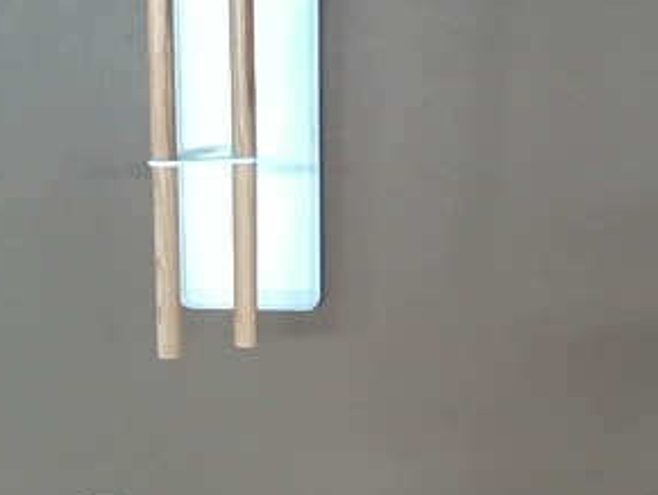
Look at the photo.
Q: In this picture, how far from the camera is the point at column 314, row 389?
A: About 68.2 cm
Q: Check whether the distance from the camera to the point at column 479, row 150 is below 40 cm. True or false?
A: False
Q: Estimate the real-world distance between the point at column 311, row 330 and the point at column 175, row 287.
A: About 14.7 cm
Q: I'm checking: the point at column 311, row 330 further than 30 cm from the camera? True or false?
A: True
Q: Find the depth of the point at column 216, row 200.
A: About 66.1 cm
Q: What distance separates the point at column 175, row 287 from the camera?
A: About 56.0 cm
